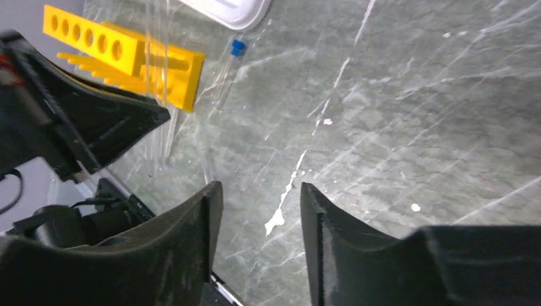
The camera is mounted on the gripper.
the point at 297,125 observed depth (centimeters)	30.9
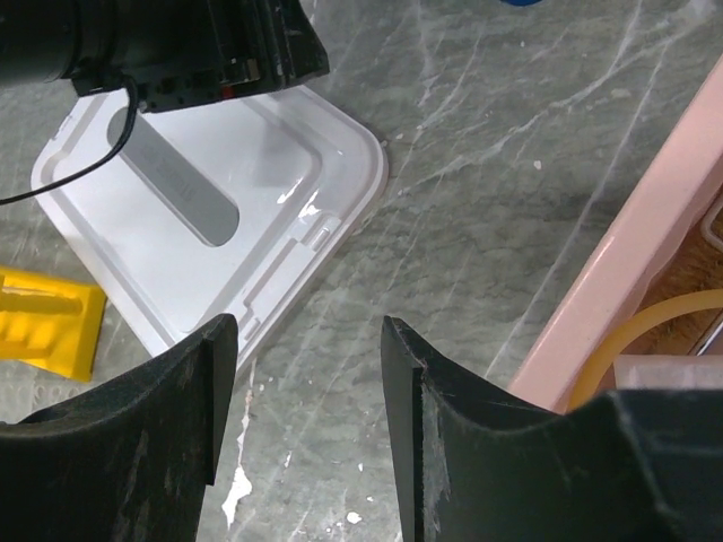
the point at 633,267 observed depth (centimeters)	12.2
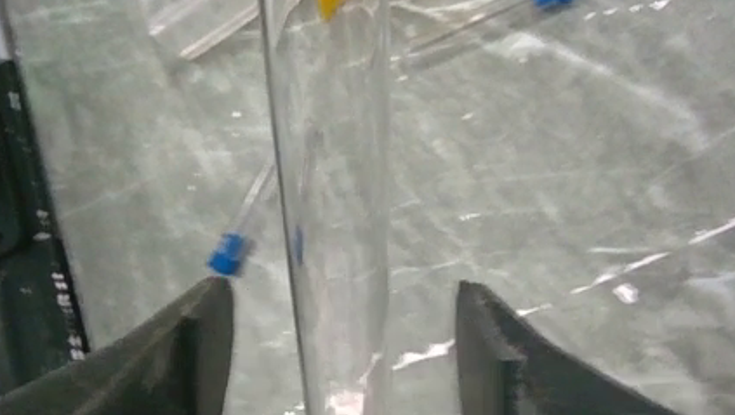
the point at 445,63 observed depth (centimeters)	35.8
